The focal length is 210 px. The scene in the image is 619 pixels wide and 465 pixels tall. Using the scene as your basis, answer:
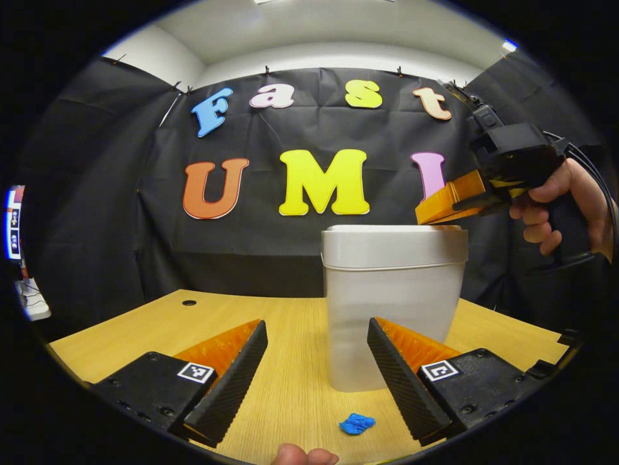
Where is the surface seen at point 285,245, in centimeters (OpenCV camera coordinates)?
(-8.3, 5.0, 72.0)

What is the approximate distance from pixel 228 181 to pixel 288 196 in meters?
0.25

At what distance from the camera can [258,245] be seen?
28.32 inches

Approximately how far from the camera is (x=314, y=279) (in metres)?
0.70

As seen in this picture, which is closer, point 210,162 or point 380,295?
point 380,295

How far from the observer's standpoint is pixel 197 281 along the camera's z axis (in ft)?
2.35

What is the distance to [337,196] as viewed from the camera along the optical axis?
2.412 ft

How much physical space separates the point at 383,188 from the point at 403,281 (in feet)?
2.04

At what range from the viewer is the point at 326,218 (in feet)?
2.39

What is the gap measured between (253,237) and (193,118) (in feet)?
2.54

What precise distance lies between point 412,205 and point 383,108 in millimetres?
543

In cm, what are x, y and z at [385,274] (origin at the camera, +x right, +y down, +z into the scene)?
(7.4, 4.7, 18.7)

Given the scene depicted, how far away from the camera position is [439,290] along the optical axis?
0.19 m

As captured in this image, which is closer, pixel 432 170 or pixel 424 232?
pixel 424 232

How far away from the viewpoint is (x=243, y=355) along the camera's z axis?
9.2cm

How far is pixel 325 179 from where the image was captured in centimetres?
73.2

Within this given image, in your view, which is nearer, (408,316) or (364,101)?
(408,316)

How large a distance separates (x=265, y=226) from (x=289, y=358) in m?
0.51

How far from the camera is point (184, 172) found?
0.74 meters

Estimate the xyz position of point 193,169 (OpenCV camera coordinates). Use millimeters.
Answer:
(-488, -301, 731)

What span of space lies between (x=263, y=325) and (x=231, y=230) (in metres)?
0.64
